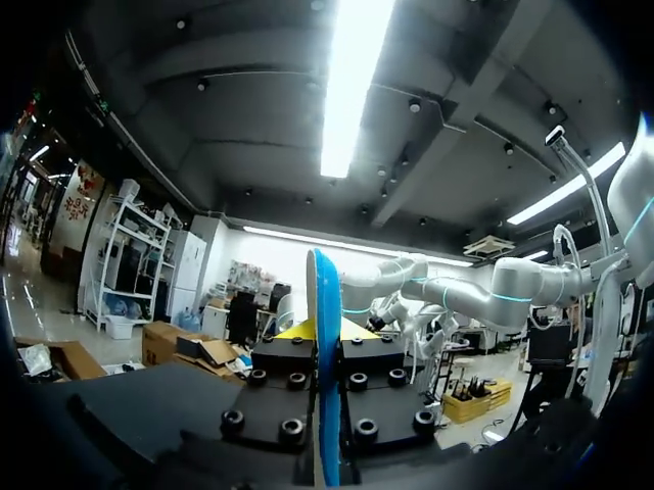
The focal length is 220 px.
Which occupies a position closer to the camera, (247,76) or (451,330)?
(451,330)

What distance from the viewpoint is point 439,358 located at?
1.553 meters

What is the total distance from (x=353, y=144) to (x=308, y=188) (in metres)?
2.676

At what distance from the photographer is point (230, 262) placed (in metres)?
4.939

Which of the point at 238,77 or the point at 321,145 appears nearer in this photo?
the point at 238,77

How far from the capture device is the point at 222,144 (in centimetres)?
330.9

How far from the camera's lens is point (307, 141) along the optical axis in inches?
121.95

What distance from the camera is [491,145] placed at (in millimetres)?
2275

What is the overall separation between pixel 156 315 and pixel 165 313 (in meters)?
0.207

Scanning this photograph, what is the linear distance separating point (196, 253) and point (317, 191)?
292.9cm

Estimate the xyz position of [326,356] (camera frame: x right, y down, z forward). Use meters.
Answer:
(-0.001, 0.052, 0.086)

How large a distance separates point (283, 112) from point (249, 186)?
2434 mm

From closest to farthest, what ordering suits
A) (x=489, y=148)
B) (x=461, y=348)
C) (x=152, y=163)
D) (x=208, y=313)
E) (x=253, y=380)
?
(x=253, y=380)
(x=461, y=348)
(x=489, y=148)
(x=152, y=163)
(x=208, y=313)

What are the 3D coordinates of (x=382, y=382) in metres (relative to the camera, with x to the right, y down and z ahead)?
(0.020, 0.052, 0.065)

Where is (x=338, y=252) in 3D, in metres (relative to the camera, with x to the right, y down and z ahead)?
(0.227, 0.318, 5.105)

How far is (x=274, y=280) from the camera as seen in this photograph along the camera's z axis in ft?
15.934

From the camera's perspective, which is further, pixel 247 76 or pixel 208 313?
pixel 208 313

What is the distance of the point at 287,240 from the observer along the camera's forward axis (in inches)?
201.80

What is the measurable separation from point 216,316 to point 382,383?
4206 mm

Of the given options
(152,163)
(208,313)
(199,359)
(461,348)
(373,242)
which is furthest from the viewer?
(373,242)

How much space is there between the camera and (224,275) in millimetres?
4824

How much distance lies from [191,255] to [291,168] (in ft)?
8.811

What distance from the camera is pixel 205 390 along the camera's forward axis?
47.0cm
